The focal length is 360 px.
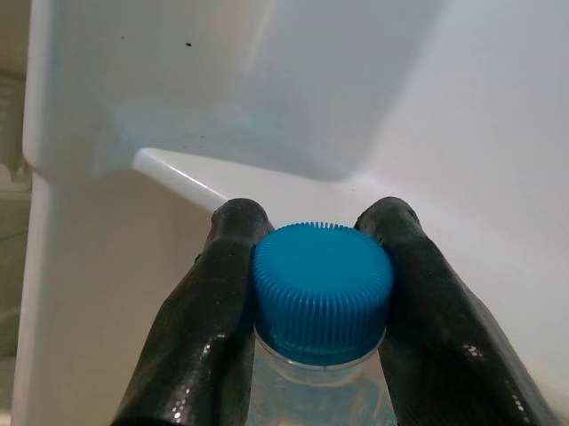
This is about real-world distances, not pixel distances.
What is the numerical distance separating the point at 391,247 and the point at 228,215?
3.9 cm

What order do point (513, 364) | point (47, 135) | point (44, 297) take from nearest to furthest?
1. point (513, 364)
2. point (47, 135)
3. point (44, 297)

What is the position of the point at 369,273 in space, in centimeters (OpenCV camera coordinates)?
(1.6, 1.3, 6.8)

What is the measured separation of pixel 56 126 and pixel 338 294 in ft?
0.50

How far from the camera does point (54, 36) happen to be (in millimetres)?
137

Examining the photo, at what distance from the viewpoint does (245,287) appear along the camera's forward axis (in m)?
0.07

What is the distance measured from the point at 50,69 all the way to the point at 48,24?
0.055 ft

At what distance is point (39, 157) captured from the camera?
15.9cm

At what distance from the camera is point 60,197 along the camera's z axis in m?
0.17

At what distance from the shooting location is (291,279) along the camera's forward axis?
6.6cm

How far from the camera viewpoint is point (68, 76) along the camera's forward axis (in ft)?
0.48

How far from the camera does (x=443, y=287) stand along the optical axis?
62 mm

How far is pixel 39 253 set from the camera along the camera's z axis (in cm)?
19.1

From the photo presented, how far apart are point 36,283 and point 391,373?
0.21 m

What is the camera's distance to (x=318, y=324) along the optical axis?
63 millimetres

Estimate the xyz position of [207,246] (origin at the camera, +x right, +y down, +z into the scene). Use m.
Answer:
(-0.016, 0.008, 0.075)

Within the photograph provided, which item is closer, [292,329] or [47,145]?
[292,329]

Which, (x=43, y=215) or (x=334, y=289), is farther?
(x=43, y=215)

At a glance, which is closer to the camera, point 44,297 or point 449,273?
point 449,273

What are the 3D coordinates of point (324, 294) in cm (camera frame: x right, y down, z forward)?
(0.7, 1.5, 6.3)

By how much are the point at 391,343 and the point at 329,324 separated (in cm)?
1.7

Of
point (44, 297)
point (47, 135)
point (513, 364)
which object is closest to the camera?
point (513, 364)
